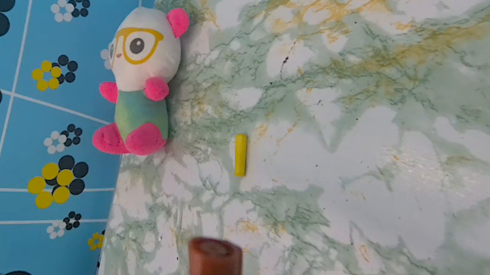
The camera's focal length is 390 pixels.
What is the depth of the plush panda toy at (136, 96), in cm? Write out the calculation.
Physical size: about 18.3 cm
Edges: (126, 152), (153, 9)
Size in the image = sqrt((153 - 126)^2 + (152 - 9)^2) = 146 px
Depth = focal length * physical size / size in the image = 390 * 18.3 / 146 = 48.9 cm
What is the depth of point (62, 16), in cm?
65.0
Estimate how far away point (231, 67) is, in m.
0.465
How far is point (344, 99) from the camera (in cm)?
33.6
